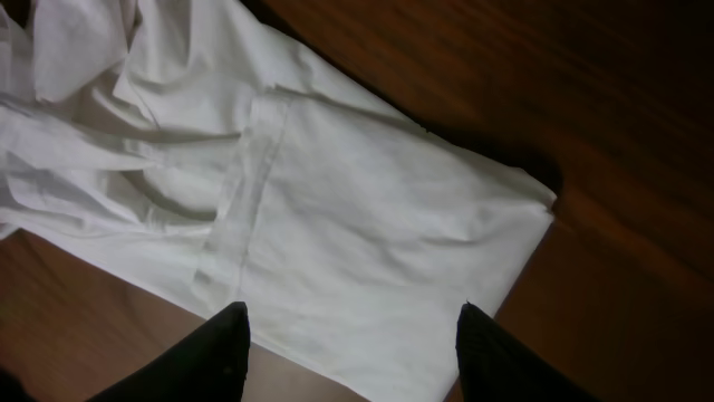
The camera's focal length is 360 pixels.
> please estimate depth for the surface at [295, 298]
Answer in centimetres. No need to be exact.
Maybe 26cm.
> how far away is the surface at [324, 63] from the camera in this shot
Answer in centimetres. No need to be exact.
Maybe 23cm.
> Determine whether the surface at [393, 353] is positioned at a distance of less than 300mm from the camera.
yes
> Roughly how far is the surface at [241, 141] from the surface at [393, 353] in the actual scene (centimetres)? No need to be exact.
Best guess: 18cm.
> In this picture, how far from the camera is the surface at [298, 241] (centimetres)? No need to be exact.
Estimated at 25cm.
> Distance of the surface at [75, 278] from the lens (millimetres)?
Estimated at 301mm.
